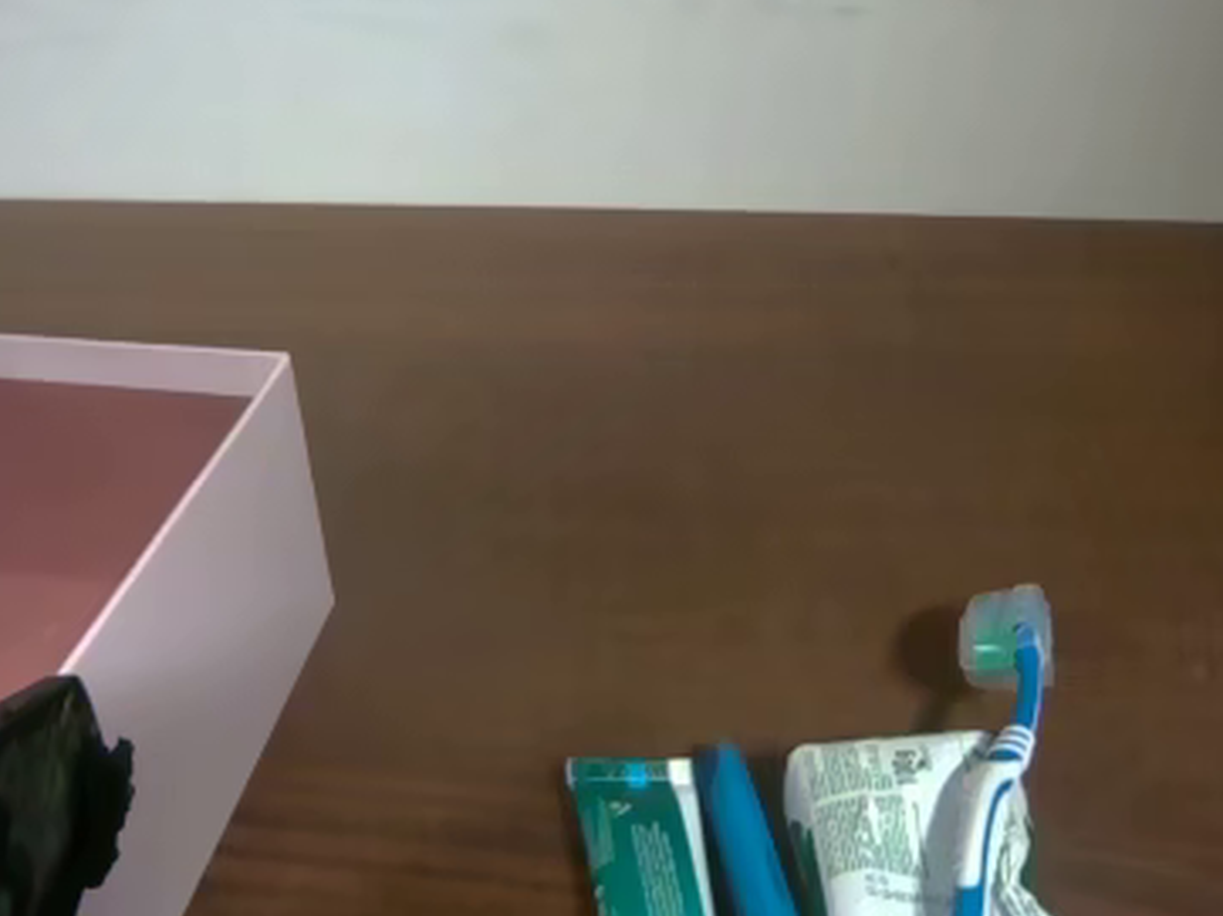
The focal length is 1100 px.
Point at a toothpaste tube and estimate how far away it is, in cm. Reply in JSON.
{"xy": [633, 796], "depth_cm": 27.6}
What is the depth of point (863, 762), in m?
0.26
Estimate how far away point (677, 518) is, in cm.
38.9
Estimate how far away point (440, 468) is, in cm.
41.6
